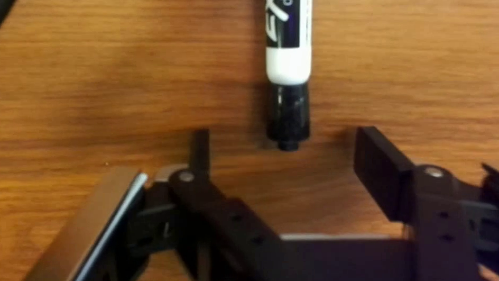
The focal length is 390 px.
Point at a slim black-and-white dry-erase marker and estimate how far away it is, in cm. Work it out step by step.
Pixel: (289, 27)
Endpoints: (265, 31), (312, 32)
Apparent size = √((312 - 265)² + (32 - 31)²) = 47 px
Actual size ≈ 1.9 cm
Depth = focal length × actual size / apparent size = 390 × 1.9 / 47 = 15.8 cm
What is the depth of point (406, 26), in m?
0.17
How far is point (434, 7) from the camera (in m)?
0.17
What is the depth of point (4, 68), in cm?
17.1
